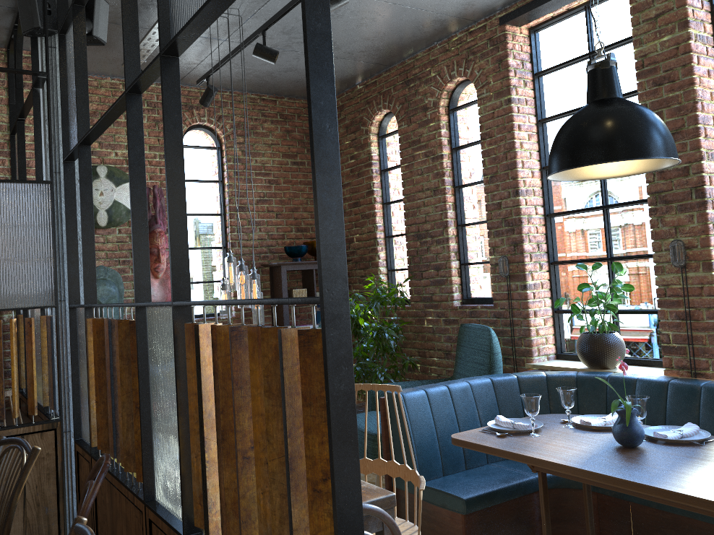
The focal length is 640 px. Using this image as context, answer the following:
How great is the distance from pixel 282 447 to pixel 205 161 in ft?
16.2

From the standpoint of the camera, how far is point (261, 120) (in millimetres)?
6009

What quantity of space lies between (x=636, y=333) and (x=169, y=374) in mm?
3349

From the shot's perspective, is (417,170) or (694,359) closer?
(694,359)

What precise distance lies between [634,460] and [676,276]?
4.53 feet

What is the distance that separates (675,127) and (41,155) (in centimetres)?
354

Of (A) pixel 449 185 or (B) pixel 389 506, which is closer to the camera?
(B) pixel 389 506

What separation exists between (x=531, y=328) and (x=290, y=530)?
3.64 m

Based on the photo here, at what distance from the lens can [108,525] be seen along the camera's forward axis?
2306 millimetres

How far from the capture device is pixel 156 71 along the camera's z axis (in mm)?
1747

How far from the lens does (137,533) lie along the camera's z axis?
6.51 feet

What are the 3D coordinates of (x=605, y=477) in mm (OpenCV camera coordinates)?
(940, 795, 2530)

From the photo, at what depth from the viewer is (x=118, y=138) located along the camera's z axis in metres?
5.21

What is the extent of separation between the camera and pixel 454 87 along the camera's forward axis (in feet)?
16.8

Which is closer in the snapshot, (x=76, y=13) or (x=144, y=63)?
(x=76, y=13)

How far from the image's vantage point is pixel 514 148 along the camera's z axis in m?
4.55

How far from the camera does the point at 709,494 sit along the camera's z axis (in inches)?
89.7

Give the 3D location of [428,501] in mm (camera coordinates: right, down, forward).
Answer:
(373, 1219, 3402)

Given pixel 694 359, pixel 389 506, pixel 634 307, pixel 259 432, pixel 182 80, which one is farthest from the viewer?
pixel 182 80

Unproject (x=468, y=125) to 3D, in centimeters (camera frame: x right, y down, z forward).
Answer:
(87, -112, 508)

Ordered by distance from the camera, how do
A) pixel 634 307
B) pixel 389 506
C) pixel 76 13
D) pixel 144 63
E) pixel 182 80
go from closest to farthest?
pixel 389 506
pixel 76 13
pixel 634 307
pixel 144 63
pixel 182 80

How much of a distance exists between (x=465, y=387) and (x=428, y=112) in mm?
2408

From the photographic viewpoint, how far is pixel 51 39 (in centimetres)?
352
